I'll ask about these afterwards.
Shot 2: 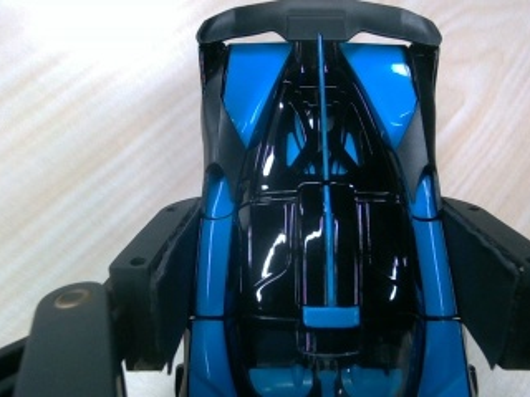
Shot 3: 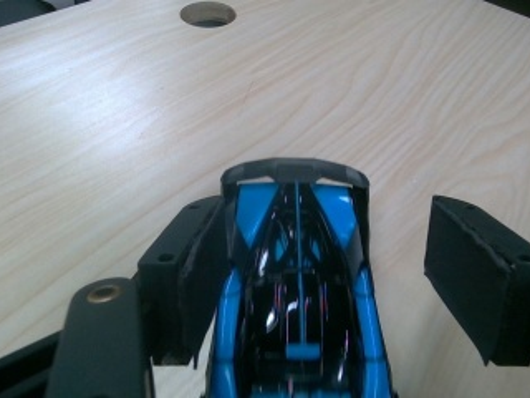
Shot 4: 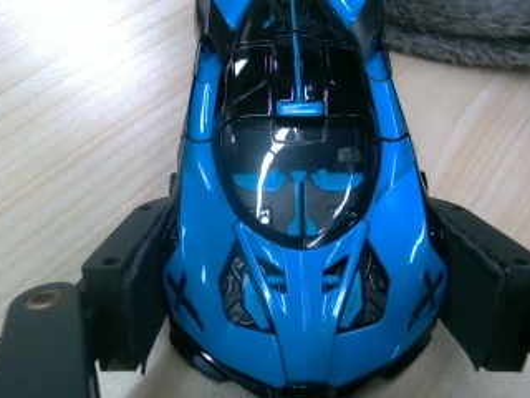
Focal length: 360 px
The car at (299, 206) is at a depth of 3.1 inches.
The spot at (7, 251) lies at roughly 4.2 inches from the camera.
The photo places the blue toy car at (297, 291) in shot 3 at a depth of 5.2 inches.
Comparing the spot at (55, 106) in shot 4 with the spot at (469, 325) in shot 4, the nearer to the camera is the spot at (469, 325) in shot 4.
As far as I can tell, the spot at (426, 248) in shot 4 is 3.0 inches from the camera.
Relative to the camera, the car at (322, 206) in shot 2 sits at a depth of 3.2 inches.
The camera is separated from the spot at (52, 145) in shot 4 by 5.0 inches.
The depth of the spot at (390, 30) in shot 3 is 12.7 inches.
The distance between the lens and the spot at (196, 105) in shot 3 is 9.6 inches.
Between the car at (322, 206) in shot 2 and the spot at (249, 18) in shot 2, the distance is 2.1 inches.
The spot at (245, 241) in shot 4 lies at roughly 2.9 inches from the camera.
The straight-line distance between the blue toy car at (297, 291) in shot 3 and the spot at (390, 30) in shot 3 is 11.4 inches.
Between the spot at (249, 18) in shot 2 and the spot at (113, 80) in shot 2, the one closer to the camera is the spot at (249, 18) in shot 2.
